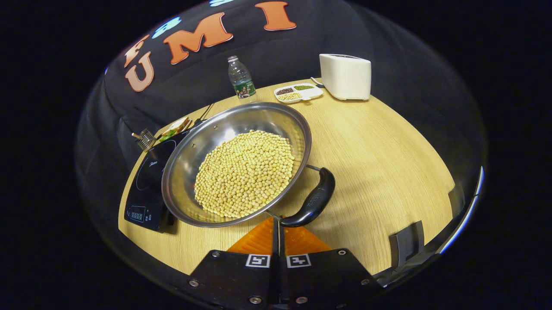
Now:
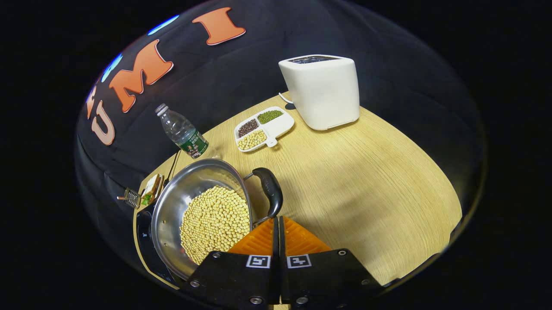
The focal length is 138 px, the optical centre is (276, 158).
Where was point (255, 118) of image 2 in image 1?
[292, 87]
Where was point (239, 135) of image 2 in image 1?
[277, 94]
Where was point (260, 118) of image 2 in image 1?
[296, 87]
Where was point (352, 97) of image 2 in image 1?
[366, 84]
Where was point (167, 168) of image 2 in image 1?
[197, 115]
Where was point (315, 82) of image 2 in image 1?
[344, 68]
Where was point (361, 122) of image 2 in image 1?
[370, 102]
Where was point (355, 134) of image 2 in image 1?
[366, 107]
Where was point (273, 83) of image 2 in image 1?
[307, 70]
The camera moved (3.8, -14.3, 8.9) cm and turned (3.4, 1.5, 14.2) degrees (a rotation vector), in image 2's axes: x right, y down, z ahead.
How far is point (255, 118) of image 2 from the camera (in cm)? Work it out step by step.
In image 1: (292, 87)
Lens distortion: too large to triangulate
Depth ≈ 38.5 cm
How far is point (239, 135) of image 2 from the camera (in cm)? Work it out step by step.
In image 1: (277, 94)
Lens distortion: too large to triangulate
Depth ≈ 36.2 cm
